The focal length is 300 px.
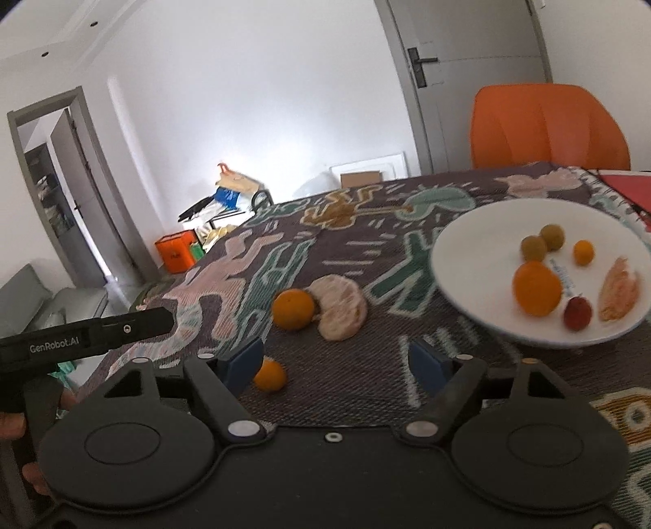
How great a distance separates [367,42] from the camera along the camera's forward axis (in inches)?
51.91

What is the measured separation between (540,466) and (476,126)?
764 mm

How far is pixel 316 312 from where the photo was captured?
28.5cm

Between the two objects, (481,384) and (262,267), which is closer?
(481,384)

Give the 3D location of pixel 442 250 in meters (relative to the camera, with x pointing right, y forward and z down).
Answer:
(0.093, 0.251, -0.015)

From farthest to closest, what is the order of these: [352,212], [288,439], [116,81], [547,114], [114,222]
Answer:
[114,222]
[116,81]
[547,114]
[352,212]
[288,439]

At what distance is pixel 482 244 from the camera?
269 millimetres

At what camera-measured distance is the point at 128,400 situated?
57 millimetres

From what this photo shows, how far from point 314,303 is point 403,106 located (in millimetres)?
1565

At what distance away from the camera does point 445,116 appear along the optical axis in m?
1.44

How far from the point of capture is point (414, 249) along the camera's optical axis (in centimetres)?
32.8

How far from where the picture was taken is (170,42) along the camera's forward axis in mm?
1503

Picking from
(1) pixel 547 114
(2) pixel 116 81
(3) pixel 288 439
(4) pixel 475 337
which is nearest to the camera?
(3) pixel 288 439

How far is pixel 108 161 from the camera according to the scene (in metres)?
1.98

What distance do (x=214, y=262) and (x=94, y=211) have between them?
2.76m

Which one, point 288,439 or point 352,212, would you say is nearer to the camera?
point 288,439

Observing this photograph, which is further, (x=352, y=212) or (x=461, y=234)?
(x=352, y=212)

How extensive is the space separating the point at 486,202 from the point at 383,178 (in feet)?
4.67

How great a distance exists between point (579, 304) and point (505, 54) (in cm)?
169.2

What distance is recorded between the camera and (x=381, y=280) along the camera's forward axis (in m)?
0.30

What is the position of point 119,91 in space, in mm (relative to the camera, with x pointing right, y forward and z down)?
(-1848, 1781, -1528)

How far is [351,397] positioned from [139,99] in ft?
8.85

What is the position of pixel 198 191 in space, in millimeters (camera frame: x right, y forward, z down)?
(-1070, 2176, -607)
